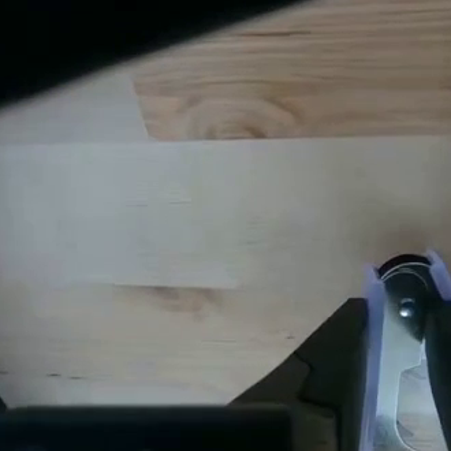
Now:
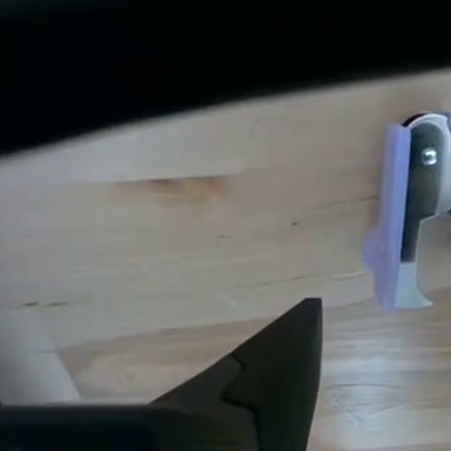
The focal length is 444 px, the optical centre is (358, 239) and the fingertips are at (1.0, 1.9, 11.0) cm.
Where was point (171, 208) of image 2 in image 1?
[170, 312]
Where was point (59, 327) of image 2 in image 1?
[80, 396]
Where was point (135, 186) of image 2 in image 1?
[136, 292]
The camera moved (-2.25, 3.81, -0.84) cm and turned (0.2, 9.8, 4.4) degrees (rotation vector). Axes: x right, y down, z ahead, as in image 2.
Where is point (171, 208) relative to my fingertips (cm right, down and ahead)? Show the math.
In image 1: (170, 312)
Lens distortion: small
With the camera's turn undone = (170, 312) rotated by (-0.2, -9.8, -4.4) degrees = (79, 339)
Disparity in y = 339 − 208 = 131 px
Pixels from centre = 339 − 239 = 100 px
Depth = (focal length × move down − pixels from centre × move ahead) / disparity = (444 × 3.81 − 100 × (-0.84)) / 131 = (1691.64 − (-84)) / 131 = 1775.64 / 131 = 13.6 cm
Right of the camera = (x − centre x) × depth / focal length = (171 − 358) × 13.6 / 444 = -5.7 cm
Down from the camera = (y − centre y) × depth / focal length = (208 − 239) × 13.6 / 444 = -0.9 cm
Offset = (right, down, depth) − fingertips = (-5.7, -0.9, 13.6) − (1.0, 1.9, 11.0) = (-6.7, -2.8, 2.6) cm
Between the fingers? no
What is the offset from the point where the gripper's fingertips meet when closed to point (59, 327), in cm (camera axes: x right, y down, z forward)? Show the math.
In image 1: (80, 396)
Lens distortion: small
With the camera's turn undone = (80, 396) rotated by (-0.2, -9.8, -4.4) degrees = (-24, 446)
Disparity in y = 446 − 327 = 119 px
Pixels from centre = 446 − 239 = 207 px
Depth = (focal length × move down − pixels from centre × move ahead) / disparity = (444 × 3.81 − 207 × (-0.84)) / 119 = (1691.64 − (-173.88)) / 119 = 1865.52 / 119 = 15.7 cm
Right of the camera = (x − centre x) × depth / focal length = (59 − 358) × 15.7 / 444 = -10.6 cm
Down from the camera = (y − centre y) × depth / focal length = (327 − 239) × 15.7 / 444 = 3.1 cm
Offset = (right, down, depth) − fingertips = (-10.6, 3.1, 15.7) − (1.0, 1.9, 11.0) = (-11.6, 1.2, 4.7) cm
Between the fingers? no
